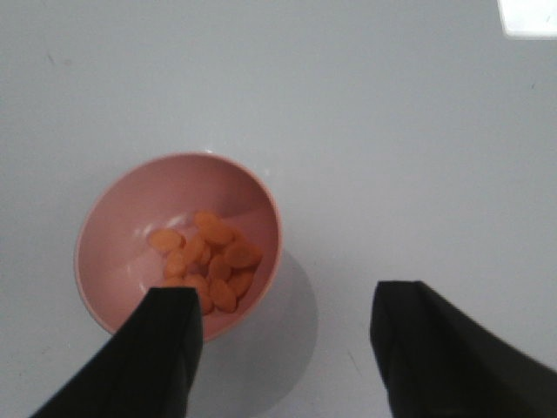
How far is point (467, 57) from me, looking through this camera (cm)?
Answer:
38.9cm.
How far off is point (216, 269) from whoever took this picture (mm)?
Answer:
312mm.
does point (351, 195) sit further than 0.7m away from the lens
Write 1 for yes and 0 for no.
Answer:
0
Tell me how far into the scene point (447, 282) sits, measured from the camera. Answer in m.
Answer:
0.310m.
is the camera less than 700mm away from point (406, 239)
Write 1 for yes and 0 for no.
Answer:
1
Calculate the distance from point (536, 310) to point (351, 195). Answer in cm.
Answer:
15.0cm.
